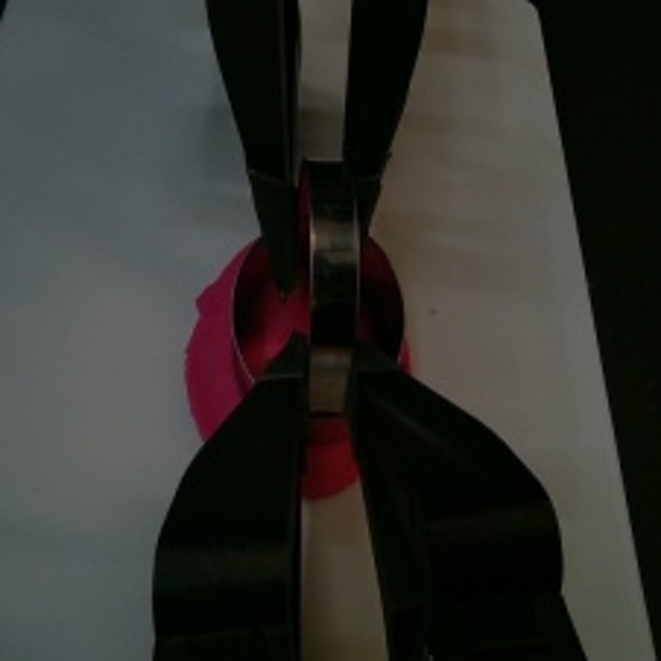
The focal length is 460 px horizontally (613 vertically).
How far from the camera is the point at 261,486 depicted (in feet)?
0.28

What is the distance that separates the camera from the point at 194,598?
69 millimetres

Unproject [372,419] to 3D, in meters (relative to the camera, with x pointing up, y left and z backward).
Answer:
(-0.016, -0.010, -0.108)

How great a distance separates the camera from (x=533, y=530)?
0.07 m

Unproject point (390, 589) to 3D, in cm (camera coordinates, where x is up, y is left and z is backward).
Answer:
(-4.5, -1.4, -10.7)

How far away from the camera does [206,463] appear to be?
0.09m

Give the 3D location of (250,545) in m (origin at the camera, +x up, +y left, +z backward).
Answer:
(-0.026, 0.013, -0.072)

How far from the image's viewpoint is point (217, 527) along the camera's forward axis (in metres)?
0.07

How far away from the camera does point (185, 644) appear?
6.9 centimetres

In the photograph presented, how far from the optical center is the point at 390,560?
0.11 metres

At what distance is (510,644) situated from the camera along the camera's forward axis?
0.222 feet

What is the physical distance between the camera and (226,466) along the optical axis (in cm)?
9.2
